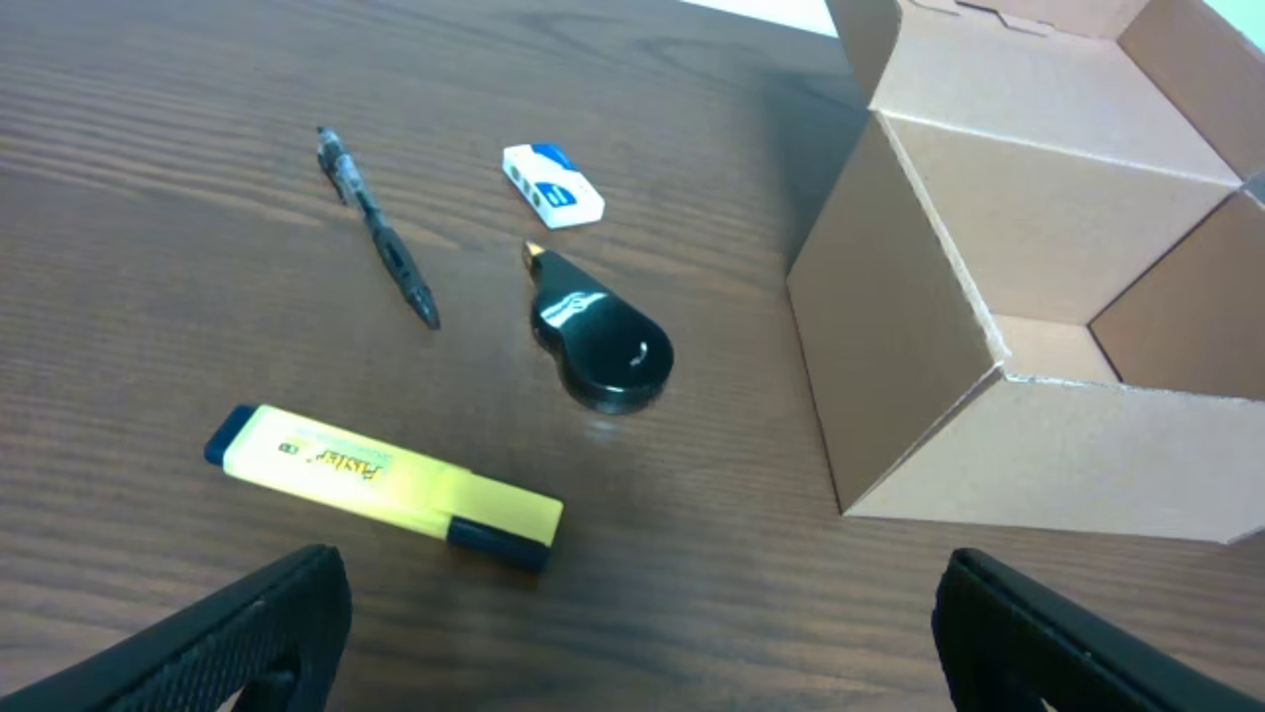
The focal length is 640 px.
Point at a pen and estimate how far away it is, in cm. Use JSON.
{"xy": [331, 155], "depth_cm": 30.9}
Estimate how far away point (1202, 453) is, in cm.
22.4
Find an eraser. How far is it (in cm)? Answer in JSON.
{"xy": [556, 188], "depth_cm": 31.7}
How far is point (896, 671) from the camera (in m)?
0.220
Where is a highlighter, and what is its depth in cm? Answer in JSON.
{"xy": [273, 447], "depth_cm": 20.6}
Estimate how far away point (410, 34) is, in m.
0.410
